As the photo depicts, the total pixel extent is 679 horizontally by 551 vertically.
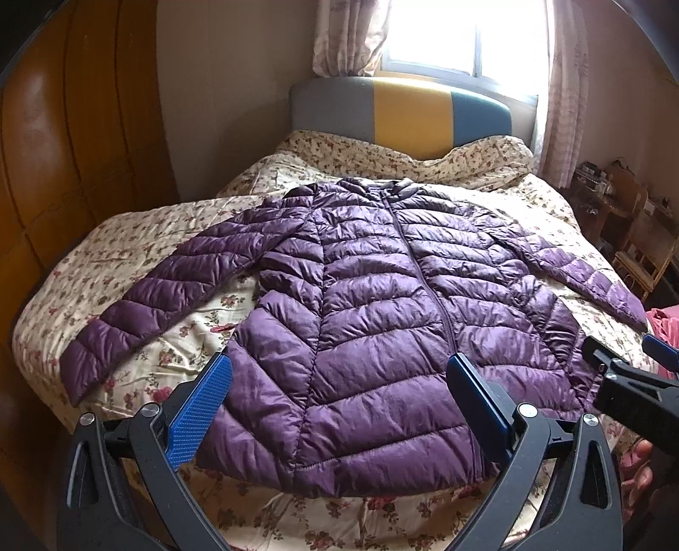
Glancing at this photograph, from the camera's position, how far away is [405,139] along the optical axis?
3.410 ft

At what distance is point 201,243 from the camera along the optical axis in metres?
0.379

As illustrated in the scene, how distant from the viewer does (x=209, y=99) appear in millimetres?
1160

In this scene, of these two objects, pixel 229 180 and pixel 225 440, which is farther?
pixel 229 180

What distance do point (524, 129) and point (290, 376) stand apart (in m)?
1.859

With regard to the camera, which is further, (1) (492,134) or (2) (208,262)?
(1) (492,134)

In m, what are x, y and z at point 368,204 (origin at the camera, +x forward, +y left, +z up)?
(0.513, -0.066, 0.158)

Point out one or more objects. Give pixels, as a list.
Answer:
- bed (296, 516)
- wooden wardrobe (64, 169)

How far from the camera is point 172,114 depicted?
1173 mm

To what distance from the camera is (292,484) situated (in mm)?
151

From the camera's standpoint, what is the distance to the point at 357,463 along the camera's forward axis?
15.7 cm

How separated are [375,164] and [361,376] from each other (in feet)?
3.482

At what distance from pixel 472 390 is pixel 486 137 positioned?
4.574 feet

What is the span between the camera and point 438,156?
1063mm

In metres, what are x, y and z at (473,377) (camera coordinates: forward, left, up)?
(0.087, -0.054, -0.037)

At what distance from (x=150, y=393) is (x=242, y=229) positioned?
0.924 ft

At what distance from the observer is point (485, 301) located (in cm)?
29.8

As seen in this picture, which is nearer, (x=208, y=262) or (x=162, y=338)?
(x=162, y=338)
